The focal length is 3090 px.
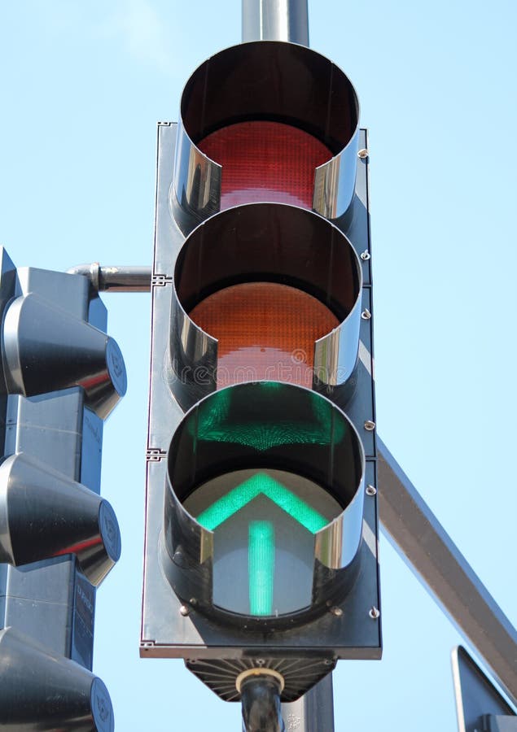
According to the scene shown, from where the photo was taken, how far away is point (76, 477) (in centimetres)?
972

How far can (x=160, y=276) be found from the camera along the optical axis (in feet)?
28.1

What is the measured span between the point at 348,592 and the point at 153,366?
116cm

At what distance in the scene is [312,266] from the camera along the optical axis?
8289 mm

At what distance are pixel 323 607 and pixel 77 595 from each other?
8.01 ft

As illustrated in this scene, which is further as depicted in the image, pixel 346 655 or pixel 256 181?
pixel 256 181

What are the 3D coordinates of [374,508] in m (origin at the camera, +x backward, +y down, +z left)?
(-7.63, 0.35, -0.29)

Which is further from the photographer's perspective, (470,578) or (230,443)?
(470,578)

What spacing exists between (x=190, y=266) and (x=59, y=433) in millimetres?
1936

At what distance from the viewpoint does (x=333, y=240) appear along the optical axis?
8141 millimetres

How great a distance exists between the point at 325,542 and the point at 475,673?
5.63 feet

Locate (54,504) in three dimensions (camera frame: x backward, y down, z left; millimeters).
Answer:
(-9133, 410, 601)

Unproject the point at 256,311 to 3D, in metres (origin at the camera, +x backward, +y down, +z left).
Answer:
(-8.12, -0.14, 0.01)

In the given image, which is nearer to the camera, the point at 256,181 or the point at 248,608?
the point at 248,608

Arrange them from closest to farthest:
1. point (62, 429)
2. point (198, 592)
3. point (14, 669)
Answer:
point (198, 592)
point (14, 669)
point (62, 429)

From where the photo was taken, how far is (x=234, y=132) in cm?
906

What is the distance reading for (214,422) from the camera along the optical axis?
7.52m

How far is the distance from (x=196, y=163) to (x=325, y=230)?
58 centimetres

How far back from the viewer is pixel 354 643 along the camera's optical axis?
7.07 metres

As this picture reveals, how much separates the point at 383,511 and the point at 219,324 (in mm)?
2347

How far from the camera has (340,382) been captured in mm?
7777

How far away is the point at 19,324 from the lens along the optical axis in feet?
31.9

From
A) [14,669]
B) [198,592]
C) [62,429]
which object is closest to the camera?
[198,592]
